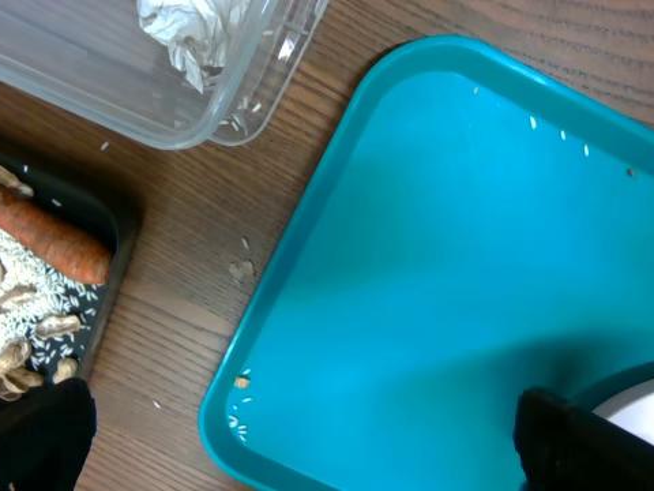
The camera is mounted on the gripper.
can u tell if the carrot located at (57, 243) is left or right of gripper Left.
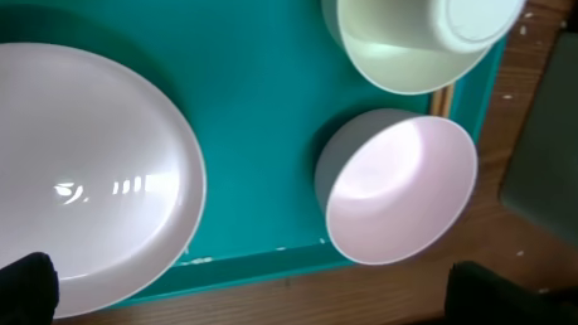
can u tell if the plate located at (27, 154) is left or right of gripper Left.
